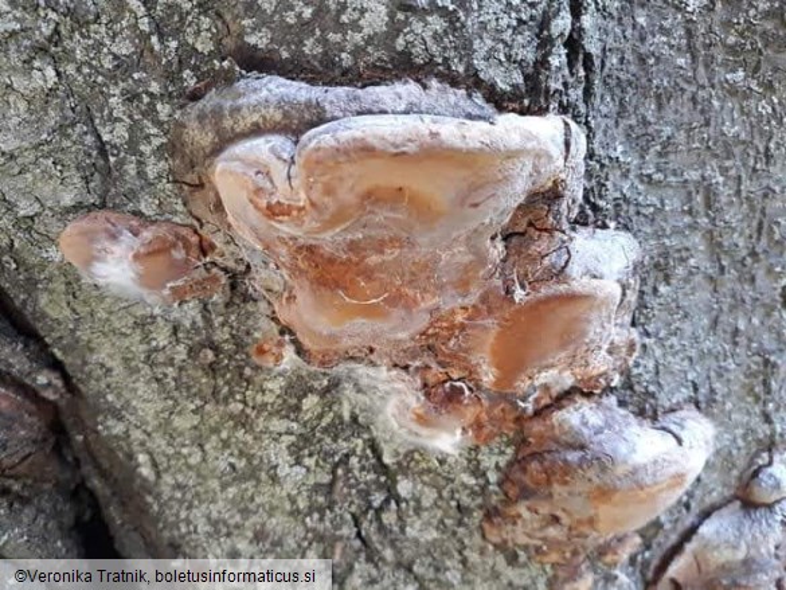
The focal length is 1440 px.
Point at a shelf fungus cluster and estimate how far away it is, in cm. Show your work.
Location: (427, 270)
Endpoints: (186, 114), (707, 453)
Size in pixels = √((707 - 186)² + (453 - 114)²) = 622 px
True size ≈ 15.0 cm
Distance = focal length × true size / size in pixels = 1440 × 15.0 / 622 = 34.7 cm
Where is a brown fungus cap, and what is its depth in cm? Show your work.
Location: (137, 256)
Endpoints: (61, 235), (221, 281)
Size in pixels = √((221 - 61)² + (281 - 235)²) = 166 px
True size ≈ 4.3 cm
Distance = focal length × true size / size in pixels = 1440 × 4.3 / 166 = 37.3 cm
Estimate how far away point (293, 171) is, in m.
0.322
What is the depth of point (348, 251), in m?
0.332
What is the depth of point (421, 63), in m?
0.343
